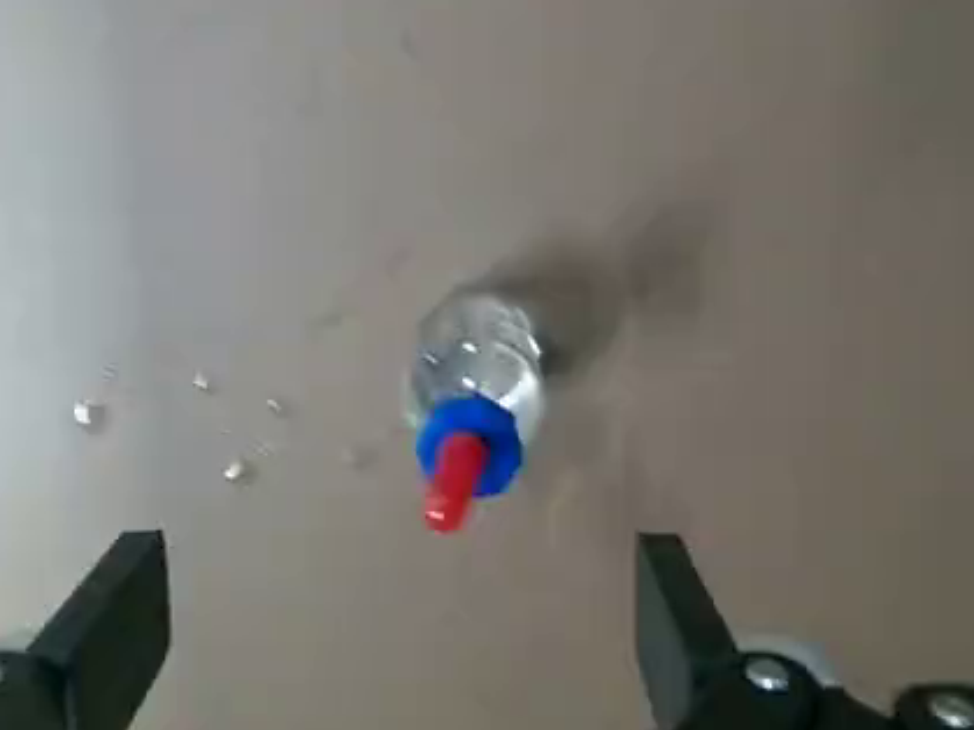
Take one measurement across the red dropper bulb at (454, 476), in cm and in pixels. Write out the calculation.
Physical size ≈ 3.3 cm
Edge pixels: (437, 530), (469, 433)
Size in pixels = √((469 − 437)² + (530 − 433)²) = 102 px
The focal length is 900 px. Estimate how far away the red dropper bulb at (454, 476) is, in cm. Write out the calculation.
Depth = focal length × physical size ÷ size in pixels = 900 × 3.3 ÷ 102 = 29.1 cm
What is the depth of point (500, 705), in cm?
44.8
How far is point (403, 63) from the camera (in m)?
0.38
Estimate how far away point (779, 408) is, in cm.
41.0
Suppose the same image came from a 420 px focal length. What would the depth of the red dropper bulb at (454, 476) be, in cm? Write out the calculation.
Depth = focal length × physical size ÷ size in pixels = 420 × 3.3 ÷ 102 = 13.6 cm
